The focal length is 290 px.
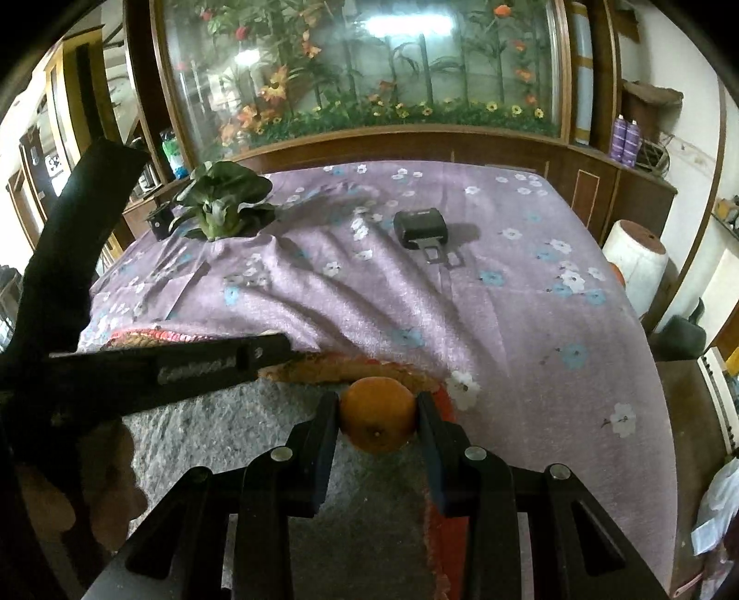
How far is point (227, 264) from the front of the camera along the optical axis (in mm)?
303

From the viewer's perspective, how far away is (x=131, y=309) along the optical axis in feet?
0.921

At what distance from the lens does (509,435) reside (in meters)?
0.140

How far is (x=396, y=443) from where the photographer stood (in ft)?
0.358

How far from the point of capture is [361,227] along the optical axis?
0.309m

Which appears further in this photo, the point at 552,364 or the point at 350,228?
the point at 350,228

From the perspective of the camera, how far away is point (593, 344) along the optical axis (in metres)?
0.165

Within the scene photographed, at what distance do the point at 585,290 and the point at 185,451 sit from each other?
1.109ft

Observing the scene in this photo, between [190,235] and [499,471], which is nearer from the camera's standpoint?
[499,471]

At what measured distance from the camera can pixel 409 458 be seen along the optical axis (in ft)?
0.446

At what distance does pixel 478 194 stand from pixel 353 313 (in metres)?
0.277

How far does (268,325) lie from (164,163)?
165.0 centimetres

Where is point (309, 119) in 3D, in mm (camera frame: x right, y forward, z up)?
(-278, 982, 918)

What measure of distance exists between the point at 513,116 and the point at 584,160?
353 mm

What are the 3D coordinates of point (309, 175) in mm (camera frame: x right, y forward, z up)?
(-123, 488, 297)

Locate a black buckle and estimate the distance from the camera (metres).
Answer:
(420, 226), 0.261 metres

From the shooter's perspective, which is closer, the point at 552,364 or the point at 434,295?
the point at 552,364

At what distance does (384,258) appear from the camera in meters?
0.263

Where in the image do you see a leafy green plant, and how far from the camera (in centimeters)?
(222, 203), 28.5 centimeters
